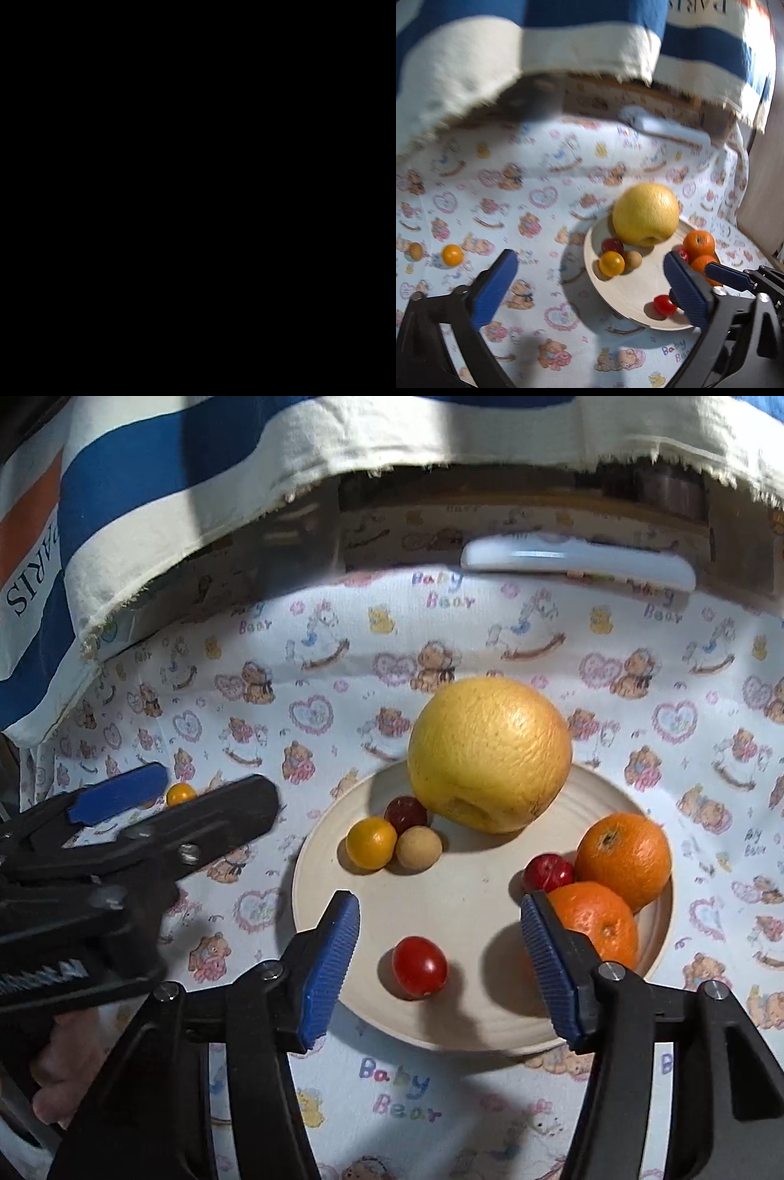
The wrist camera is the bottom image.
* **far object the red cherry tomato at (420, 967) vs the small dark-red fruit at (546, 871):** small dark-red fruit
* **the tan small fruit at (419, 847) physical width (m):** 0.03
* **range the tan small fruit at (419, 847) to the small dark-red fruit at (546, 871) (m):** 0.07
